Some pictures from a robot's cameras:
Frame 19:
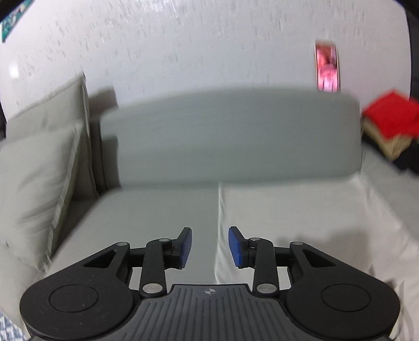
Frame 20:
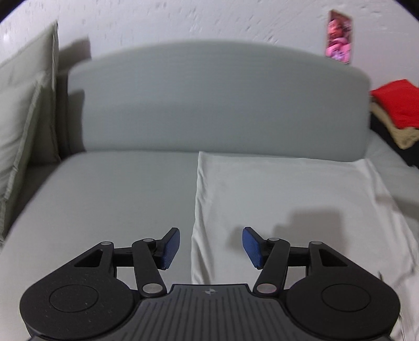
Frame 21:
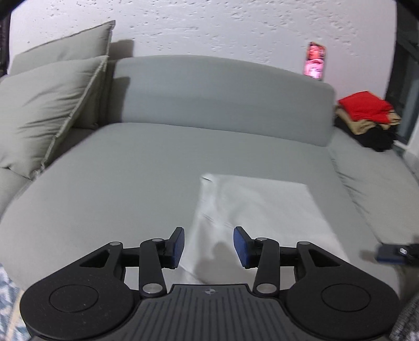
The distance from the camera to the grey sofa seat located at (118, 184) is 360 mm.
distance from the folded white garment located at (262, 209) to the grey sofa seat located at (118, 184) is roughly 279 mm
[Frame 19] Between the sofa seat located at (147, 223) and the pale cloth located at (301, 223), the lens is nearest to the pale cloth.
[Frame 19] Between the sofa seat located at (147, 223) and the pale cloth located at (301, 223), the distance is 360 mm.
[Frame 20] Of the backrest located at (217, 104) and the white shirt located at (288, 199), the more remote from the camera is the backrest.
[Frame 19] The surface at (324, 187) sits 464 mm from the camera.
